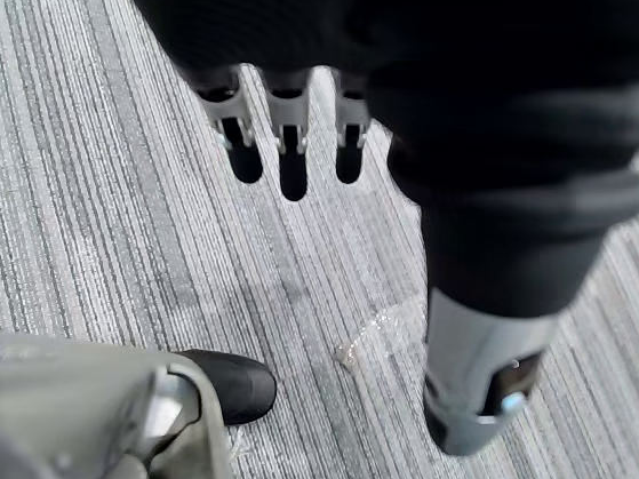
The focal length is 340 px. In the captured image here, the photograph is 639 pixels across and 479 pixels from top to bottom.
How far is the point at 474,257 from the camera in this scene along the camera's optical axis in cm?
5.3

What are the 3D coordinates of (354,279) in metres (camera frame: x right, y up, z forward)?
(0.046, -0.051, 0.437)

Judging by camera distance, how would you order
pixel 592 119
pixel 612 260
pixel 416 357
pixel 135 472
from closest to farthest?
pixel 592 119 → pixel 135 472 → pixel 416 357 → pixel 612 260

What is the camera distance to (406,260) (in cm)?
47.5

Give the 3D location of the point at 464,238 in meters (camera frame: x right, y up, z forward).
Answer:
(0.023, 0.000, 0.053)

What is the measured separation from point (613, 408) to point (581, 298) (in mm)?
180

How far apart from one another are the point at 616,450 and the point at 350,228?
1.802 ft

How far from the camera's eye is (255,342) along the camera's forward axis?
376 mm

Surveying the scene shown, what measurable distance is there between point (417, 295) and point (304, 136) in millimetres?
358

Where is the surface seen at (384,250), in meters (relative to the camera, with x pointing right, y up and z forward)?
(0.089, -0.015, 0.467)

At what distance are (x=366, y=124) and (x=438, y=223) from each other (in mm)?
100

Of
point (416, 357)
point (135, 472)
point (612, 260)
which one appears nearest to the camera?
point (135, 472)

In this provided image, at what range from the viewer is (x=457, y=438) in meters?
0.070

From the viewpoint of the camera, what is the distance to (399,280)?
46.0 centimetres

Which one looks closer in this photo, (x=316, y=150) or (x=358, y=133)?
(x=358, y=133)

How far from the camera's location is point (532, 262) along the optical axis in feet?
0.163

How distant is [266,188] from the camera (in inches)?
17.24

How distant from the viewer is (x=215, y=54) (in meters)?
0.076

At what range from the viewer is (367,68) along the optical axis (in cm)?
5.8

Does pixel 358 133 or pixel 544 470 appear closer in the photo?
pixel 358 133

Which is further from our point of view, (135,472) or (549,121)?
(135,472)

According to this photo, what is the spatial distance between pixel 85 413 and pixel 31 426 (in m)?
0.014

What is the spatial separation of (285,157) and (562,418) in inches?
22.92
